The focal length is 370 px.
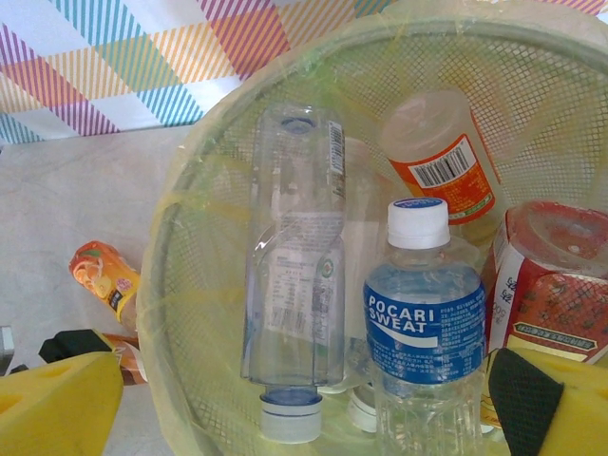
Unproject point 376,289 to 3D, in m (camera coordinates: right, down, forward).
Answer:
(0.042, 0.032, 0.202)

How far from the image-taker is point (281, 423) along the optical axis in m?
0.182

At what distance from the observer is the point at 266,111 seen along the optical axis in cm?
23.3

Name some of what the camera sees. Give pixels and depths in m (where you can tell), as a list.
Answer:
- barcode [443, 161]: 0.222 m
- clear bottle [289, 286]
- bin [190, 237]: 0.215 m

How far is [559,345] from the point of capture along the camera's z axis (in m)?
0.177

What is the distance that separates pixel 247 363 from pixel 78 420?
0.407 feet

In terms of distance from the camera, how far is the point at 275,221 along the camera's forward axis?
0.218m

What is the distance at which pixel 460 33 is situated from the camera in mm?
204

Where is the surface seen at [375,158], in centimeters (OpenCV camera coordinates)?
(5.2, -4.8, 25.2)

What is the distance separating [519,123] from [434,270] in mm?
116

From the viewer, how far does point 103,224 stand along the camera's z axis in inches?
23.35

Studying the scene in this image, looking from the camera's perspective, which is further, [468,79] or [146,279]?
[468,79]

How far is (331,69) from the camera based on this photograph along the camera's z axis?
8.98 inches

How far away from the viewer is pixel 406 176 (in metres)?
0.241

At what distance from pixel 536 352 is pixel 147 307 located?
0.169 metres

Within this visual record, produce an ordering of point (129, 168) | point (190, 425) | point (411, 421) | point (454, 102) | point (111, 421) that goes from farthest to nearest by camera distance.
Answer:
point (129, 168) > point (454, 102) > point (411, 421) > point (190, 425) > point (111, 421)

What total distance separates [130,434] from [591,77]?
1.801 feet

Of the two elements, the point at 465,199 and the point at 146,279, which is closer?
the point at 146,279
